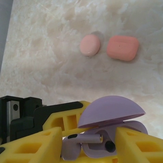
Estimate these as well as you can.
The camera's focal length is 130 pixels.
**Question:** How much must you move, and which ways, to put your fingers on the lilac clamshell plastic charging case @ (113, 110), in meters? Round it. Return JSON. Use signs: + is left and up and forward.
**Answer:** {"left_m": -0.02, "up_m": 0.02, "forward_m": 0.00}

**Question:** How much must you move, and which ways, to put your fingers on the salmon-pink oval plastic case @ (90, 45), in meters? Round it. Return JSON. Use signs: + is left and up and forward.
**Answer:** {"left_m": 0.00, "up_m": 0.02, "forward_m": 0.23}

**Question:** How much must you move, and which ways, to put your fingers on the salmon-pink rounded-rectangular plastic case @ (123, 47), in meters? Round it. Return JSON. Count left and up and forward as positive.
**Answer:** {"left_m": -0.06, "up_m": 0.02, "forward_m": 0.18}

